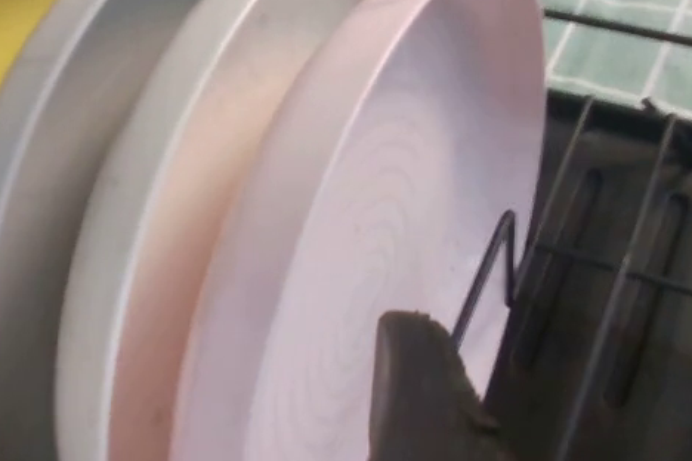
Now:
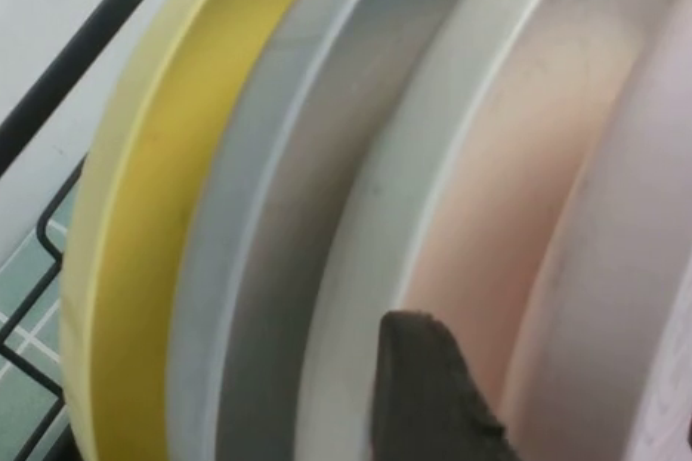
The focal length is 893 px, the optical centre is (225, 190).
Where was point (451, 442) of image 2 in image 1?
on the gripper
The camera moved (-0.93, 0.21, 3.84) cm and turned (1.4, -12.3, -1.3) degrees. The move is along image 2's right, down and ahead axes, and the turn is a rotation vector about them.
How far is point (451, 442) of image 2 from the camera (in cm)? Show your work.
Match in image 1: it moves with the camera, so can't triangulate
Depth by eye ≈ 8.1 cm
